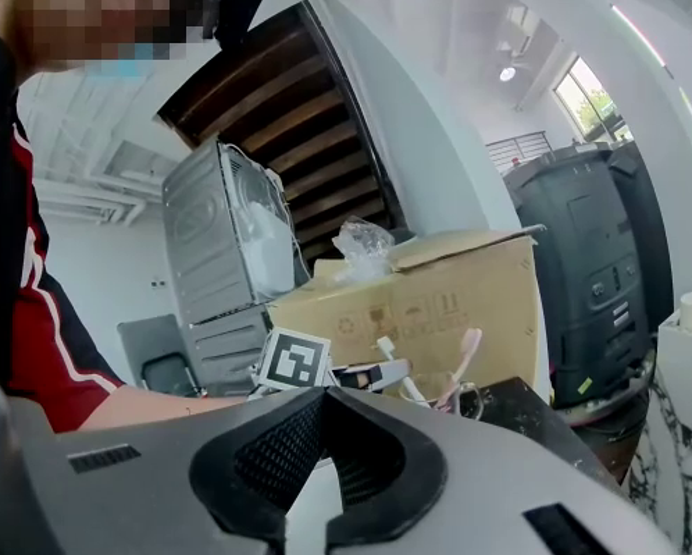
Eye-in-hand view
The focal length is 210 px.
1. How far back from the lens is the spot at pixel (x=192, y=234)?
81.7 centimetres.
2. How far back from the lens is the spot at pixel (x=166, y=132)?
108.5 centimetres.
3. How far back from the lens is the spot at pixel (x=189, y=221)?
81.9 centimetres.
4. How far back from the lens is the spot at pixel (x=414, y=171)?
106.3 centimetres.
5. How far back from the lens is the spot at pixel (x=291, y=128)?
138.3 centimetres.
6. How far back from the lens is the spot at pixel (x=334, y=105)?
129.0 centimetres.
